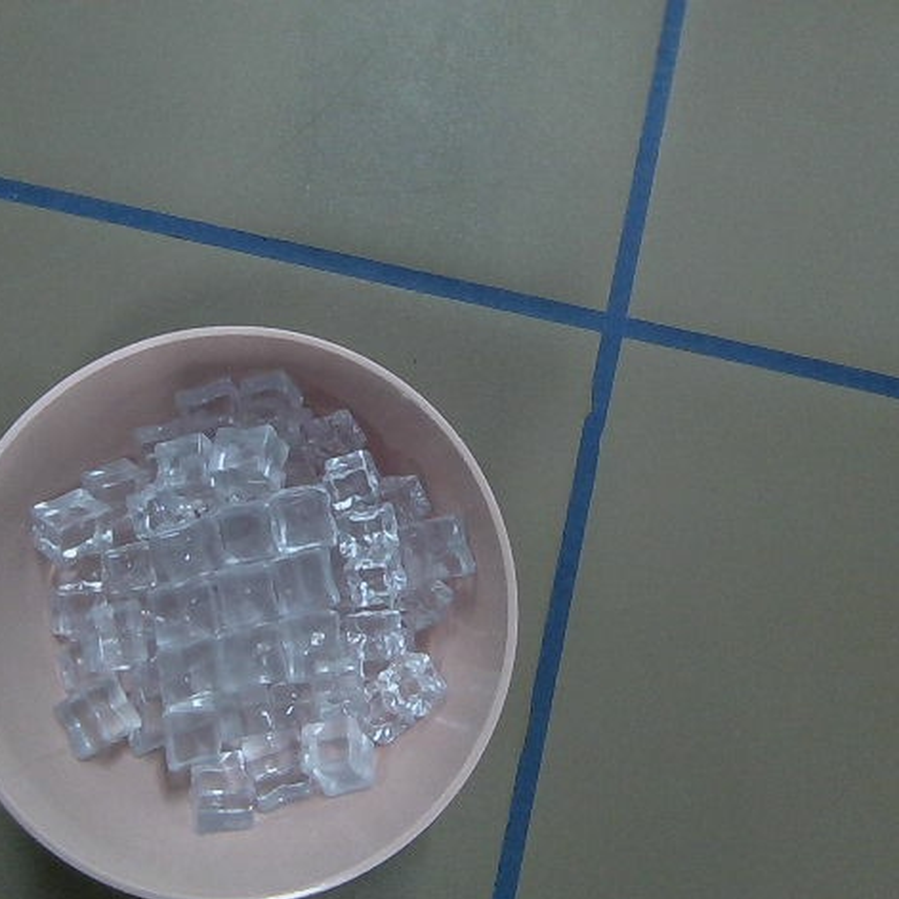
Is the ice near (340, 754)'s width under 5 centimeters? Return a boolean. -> true
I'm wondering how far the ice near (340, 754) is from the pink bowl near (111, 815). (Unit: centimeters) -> 9.0 centimeters
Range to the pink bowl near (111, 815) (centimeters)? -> 33.3 centimeters
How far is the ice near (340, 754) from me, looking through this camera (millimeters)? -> 352 millimeters
